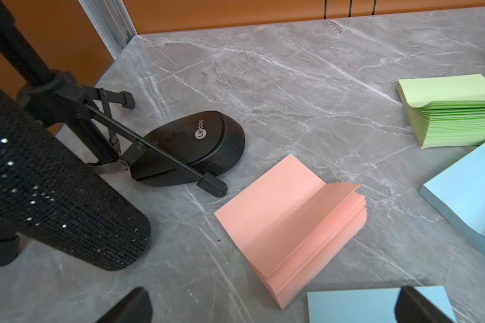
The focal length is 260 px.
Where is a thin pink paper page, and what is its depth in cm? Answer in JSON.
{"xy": [289, 183], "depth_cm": 19.5}
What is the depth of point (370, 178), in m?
0.199
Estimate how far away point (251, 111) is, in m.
0.263
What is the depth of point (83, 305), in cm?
16.4
